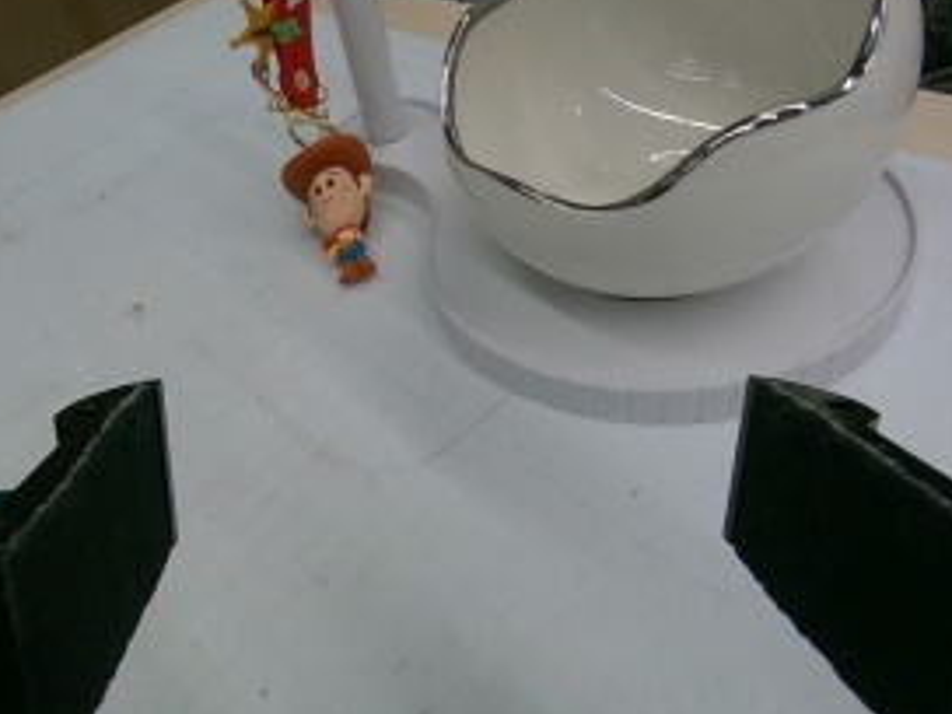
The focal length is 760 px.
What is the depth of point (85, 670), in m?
0.08
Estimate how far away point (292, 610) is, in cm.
22.0
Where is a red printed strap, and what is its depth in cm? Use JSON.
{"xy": [292, 54], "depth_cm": 31.4}
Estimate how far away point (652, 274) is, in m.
0.22
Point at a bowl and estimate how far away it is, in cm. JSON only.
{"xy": [677, 106], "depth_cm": 27.3}
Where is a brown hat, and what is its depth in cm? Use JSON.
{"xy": [337, 152], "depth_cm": 32.9}
